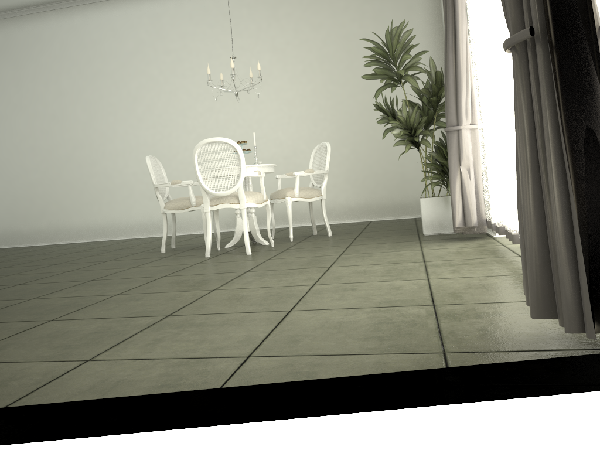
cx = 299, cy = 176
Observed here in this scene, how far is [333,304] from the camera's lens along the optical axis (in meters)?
2.33

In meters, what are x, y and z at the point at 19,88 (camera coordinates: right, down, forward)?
(-4.76, -1.49, 8.77)

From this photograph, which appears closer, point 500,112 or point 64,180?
point 500,112

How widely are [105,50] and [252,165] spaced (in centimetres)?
466

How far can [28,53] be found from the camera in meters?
8.74

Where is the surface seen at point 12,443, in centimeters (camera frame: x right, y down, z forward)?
(-79, 74, 142)

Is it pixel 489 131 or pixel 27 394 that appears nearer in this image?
pixel 27 394

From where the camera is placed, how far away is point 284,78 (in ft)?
25.7

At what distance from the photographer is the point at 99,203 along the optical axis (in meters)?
8.43

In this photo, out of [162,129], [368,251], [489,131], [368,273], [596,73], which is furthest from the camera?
[162,129]

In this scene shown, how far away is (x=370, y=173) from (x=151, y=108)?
3636 mm

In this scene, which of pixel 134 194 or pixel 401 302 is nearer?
pixel 401 302

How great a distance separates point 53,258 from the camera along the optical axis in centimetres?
599

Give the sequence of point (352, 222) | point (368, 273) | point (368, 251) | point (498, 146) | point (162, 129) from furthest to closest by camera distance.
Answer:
1. point (162, 129)
2. point (352, 222)
3. point (368, 251)
4. point (498, 146)
5. point (368, 273)

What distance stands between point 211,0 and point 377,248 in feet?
18.0

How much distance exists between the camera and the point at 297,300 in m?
2.50

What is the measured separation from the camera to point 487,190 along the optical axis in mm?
4124

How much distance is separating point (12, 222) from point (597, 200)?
9.28 meters

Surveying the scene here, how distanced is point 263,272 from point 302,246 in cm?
144

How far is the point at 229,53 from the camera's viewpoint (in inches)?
316

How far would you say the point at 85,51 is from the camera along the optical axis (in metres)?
8.52

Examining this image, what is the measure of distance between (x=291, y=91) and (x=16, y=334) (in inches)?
235

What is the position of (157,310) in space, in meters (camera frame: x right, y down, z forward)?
(-0.70, 0.66, 2.53)
